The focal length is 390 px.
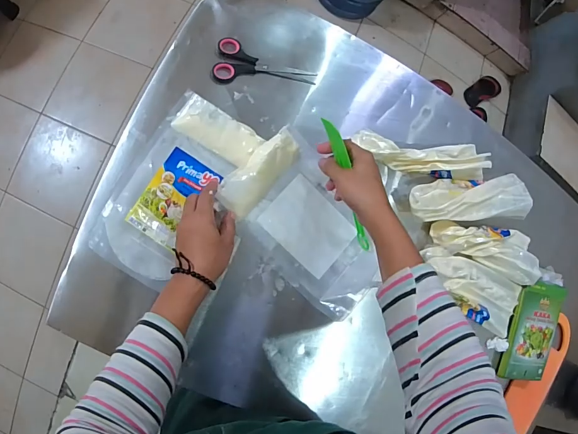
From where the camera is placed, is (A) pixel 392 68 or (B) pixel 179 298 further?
(A) pixel 392 68

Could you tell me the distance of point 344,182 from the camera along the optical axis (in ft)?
1.472

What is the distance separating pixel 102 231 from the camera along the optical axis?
46.0 centimetres

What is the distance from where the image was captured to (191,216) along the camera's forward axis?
1.472ft

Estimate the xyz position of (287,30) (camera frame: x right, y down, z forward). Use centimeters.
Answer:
(0.2, -28.3, 54.2)

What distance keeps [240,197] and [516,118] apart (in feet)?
4.709

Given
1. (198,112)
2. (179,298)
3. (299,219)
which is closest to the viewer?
(179,298)

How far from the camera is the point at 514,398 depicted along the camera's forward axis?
62.6 centimetres

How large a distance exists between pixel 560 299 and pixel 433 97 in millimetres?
462

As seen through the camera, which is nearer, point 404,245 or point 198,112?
point 404,245

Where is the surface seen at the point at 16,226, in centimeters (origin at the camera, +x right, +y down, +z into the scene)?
(-90.4, 2.7, 105.8)

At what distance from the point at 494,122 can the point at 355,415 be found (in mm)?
1424

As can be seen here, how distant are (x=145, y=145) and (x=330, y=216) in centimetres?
27.3

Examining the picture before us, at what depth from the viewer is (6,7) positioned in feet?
3.067

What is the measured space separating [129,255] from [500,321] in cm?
63.0

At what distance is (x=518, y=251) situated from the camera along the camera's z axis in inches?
23.79

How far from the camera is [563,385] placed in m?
0.693

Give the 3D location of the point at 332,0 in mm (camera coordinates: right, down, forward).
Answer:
(177, -797, 1265)

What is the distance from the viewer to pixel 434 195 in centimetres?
54.4

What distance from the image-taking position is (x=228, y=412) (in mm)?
509

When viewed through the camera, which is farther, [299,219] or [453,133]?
[453,133]

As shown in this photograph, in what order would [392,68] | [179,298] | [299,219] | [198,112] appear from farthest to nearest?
1. [392,68]
2. [299,219]
3. [198,112]
4. [179,298]

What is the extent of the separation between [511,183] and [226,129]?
47.7 cm
